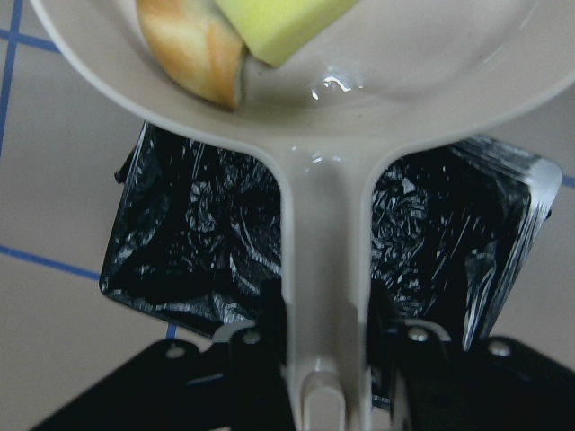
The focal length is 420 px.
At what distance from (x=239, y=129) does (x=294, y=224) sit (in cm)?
4.4

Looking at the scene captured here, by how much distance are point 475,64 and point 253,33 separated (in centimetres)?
9.6

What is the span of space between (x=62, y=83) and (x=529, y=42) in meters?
0.438

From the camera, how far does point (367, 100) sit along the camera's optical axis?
7.48 inches

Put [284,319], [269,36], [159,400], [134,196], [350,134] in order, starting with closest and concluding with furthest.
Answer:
[159,400]
[284,319]
[350,134]
[269,36]
[134,196]

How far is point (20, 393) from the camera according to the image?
0.477 meters

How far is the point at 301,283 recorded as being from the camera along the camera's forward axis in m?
0.146

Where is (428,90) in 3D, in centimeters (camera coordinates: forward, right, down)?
(18.6, 5.9, -5.4)

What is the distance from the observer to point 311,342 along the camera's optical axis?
5.82 inches

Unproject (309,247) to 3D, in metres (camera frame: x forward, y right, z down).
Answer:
(0.145, 0.005, 0.012)

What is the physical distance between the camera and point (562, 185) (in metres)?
0.409

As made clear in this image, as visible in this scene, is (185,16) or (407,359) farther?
(185,16)

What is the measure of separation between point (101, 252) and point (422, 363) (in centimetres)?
42.4

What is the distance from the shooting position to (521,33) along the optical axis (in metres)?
0.174

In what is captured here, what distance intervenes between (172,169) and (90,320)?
0.779 feet

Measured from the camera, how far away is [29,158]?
0.449m

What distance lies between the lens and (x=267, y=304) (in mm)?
134

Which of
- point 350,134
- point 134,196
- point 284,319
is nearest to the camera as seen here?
point 284,319

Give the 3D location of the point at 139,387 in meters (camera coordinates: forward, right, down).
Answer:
(0.092, -0.034, 0.038)

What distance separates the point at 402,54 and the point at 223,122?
0.285 ft

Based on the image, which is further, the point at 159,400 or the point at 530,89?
the point at 530,89

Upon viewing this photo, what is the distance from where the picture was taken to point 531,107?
136mm
